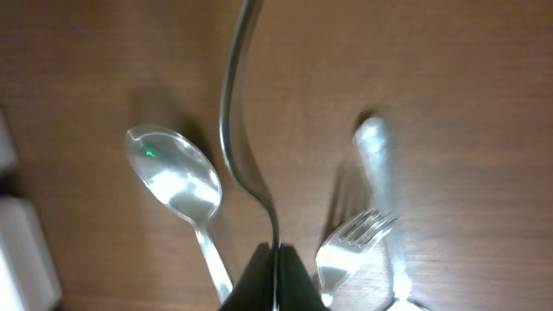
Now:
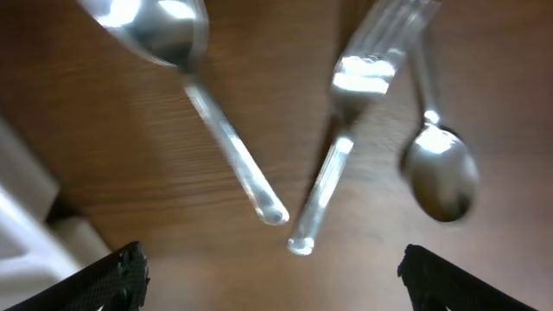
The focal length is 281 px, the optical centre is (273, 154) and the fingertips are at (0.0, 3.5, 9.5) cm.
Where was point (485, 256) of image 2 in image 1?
out of view
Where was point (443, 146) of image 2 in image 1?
out of view
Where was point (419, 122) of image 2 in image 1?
[390, 294]
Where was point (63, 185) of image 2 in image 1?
[65, 291]
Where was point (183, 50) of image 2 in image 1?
[202, 213]
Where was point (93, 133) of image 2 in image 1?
[110, 255]
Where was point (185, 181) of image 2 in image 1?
[177, 308]
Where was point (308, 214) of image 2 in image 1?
out of view
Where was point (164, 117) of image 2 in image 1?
[174, 253]
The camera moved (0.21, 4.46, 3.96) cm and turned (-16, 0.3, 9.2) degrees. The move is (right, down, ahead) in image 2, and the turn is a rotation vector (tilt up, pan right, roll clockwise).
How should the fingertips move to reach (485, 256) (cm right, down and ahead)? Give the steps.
Same point in image 1: out of view, so can't triangulate
Estimated depth ≈ 24.0 cm
Right of the camera ≈ 18.3 cm
Down from the camera ≈ 8.8 cm
Offset = (right, down, depth) - fingertips = (18.3, 8.8, 24.0) - (0.0, 3.5, 9.5) = (18.3, 5.3, 14.5) cm
Would the fingertips close on that exact spot? no
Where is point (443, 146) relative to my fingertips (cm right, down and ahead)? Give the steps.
Same point in image 1: out of view, so can't triangulate
Estimated depth ≈ 17.5 cm
Right of the camera = (x - centre x) * depth / focal length = (443 - 273) * 17.5 / 281 = 10.6 cm
Down from the camera = (y - centre y) * depth / focal length = (146 - 154) * 17.5 / 281 = -0.5 cm
Offset = (right, down, depth) - fingertips = (10.6, -0.5, 17.5) - (0.0, 3.5, 9.5) = (10.6, -4.0, 8.0) cm
Would the fingertips close on that exact spot? no
